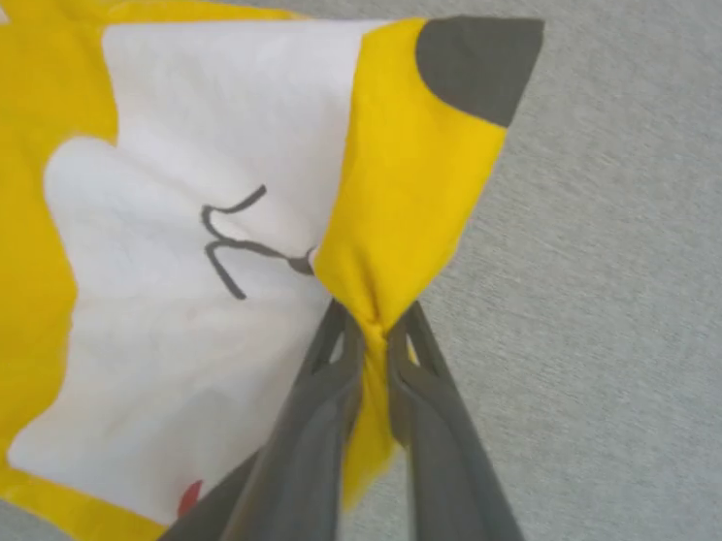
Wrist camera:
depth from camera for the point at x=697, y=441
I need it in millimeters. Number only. 203
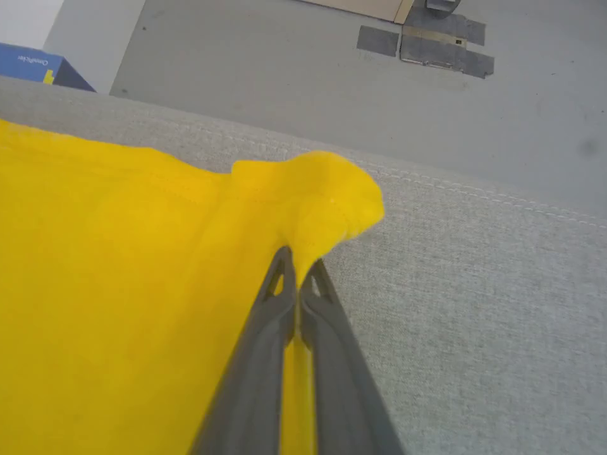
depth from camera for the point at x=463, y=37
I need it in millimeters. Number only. 643
